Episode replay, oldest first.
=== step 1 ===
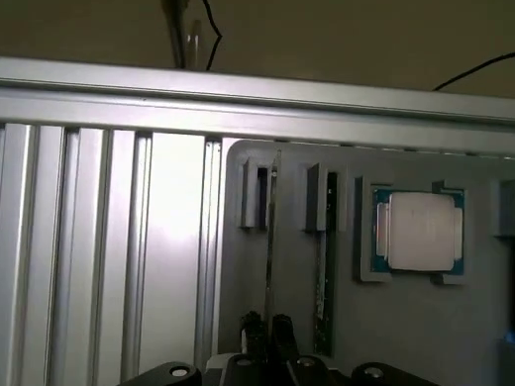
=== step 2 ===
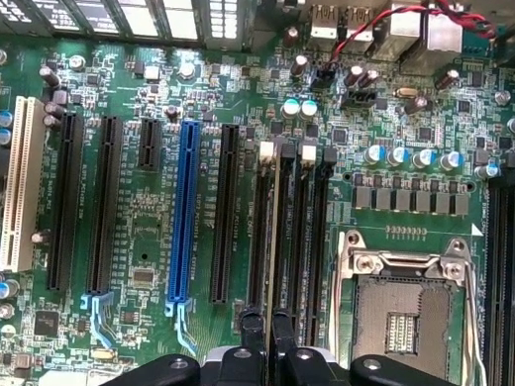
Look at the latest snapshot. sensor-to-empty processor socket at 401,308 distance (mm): 202
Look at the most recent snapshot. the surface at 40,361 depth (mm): 185
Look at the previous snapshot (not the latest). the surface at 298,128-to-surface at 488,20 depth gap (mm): 1043
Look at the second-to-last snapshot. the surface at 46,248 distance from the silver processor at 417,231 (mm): 201
